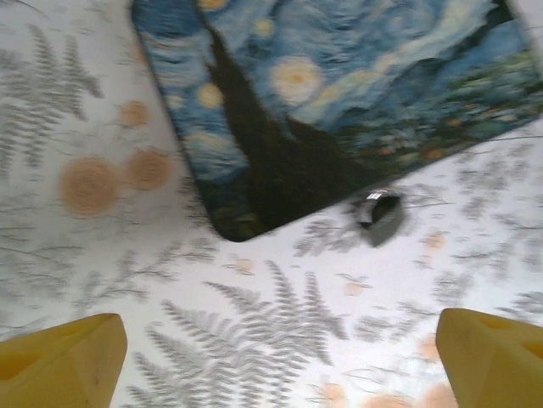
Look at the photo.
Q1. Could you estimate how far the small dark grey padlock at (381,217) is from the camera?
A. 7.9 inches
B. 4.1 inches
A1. A

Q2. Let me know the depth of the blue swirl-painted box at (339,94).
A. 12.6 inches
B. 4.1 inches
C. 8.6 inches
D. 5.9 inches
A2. D

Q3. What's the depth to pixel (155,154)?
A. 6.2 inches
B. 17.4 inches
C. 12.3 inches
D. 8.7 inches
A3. D

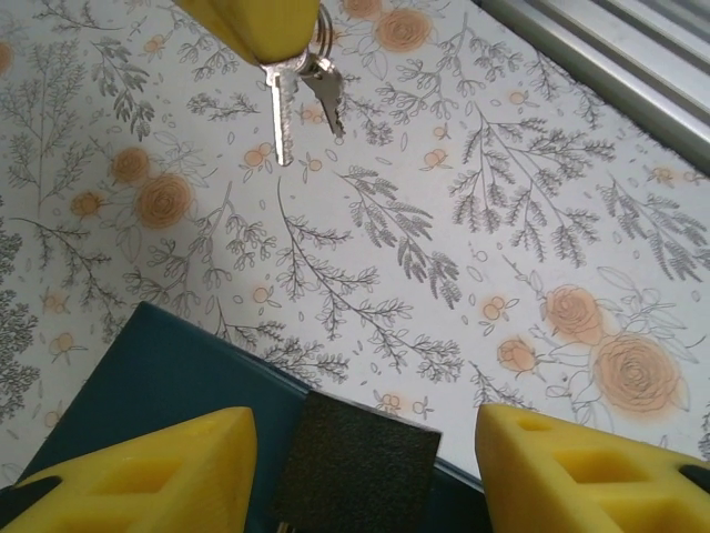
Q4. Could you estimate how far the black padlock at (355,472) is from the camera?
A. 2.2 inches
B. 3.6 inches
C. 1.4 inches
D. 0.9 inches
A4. B

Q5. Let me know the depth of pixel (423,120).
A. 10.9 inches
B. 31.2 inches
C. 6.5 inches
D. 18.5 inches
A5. A

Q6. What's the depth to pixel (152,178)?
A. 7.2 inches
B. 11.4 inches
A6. B

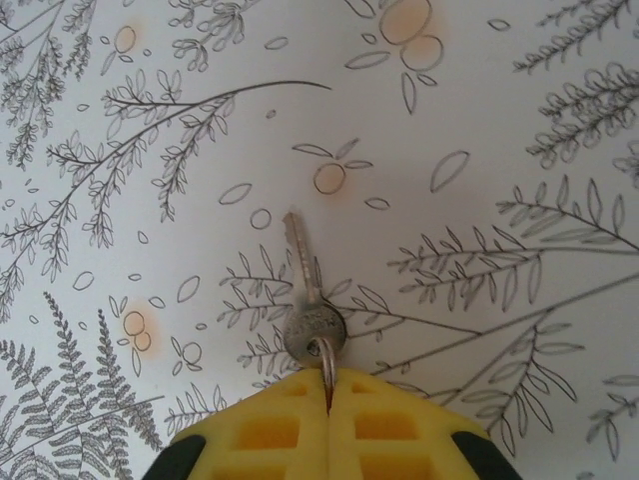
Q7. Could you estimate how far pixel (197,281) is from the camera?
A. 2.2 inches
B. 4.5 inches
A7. B

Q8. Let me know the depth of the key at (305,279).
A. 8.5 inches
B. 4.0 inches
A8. B

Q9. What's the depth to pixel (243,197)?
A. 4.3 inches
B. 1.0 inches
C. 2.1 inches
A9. A

